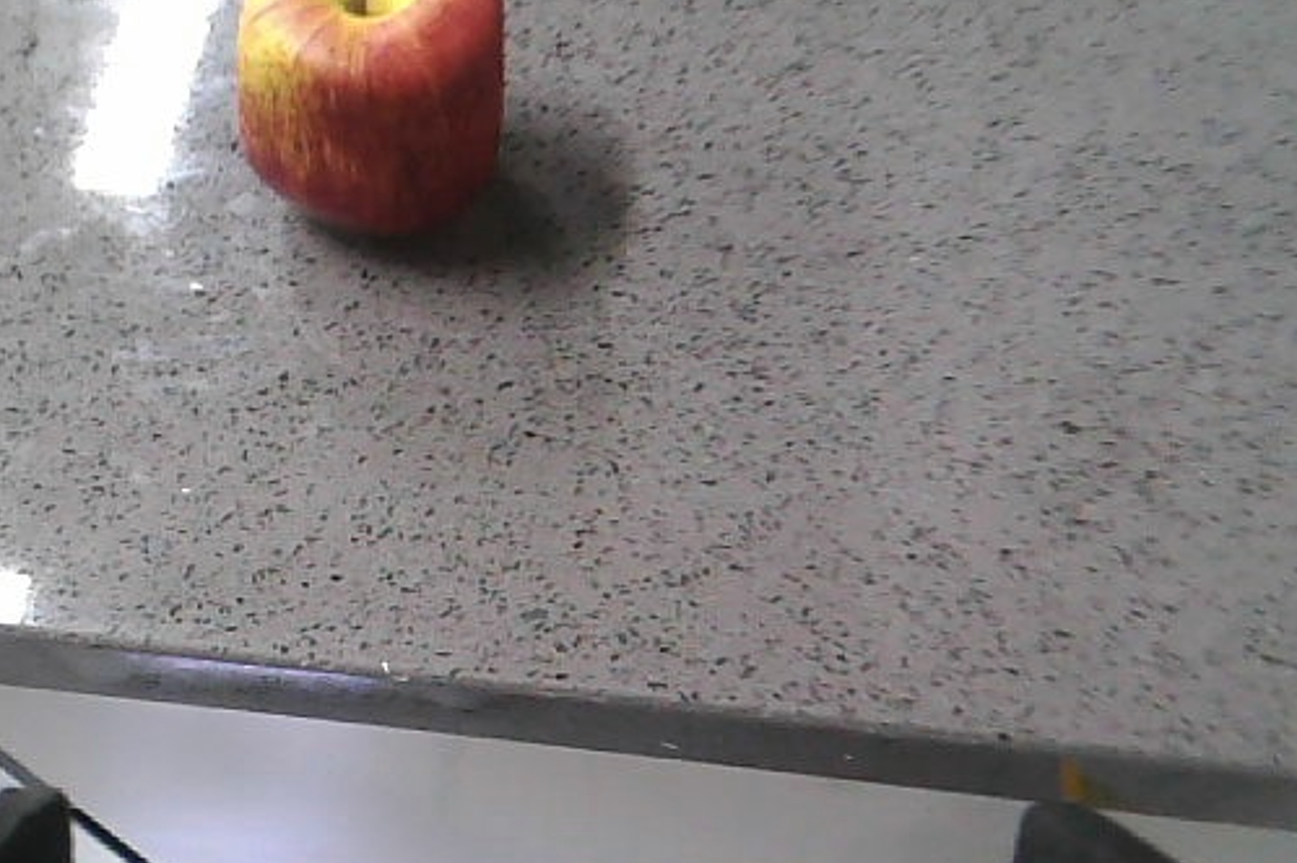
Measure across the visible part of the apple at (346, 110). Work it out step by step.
True span ≈ 6.4 cm
Edge pixels: (237, 110), (502, 110)
Apparent span = 502 - 237 = 265 px
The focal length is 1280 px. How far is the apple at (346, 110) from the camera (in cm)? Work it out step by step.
Depth = focal length × true span / apparent span = 1280 × 6.4 / 265 = 30.9 cm
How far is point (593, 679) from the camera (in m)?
0.290
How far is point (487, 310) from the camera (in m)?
0.335
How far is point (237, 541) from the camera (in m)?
0.305
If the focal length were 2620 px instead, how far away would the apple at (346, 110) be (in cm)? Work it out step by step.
Depth = focal length × true span / apparent span = 2620 × 6.4 / 265 = 63.3 cm
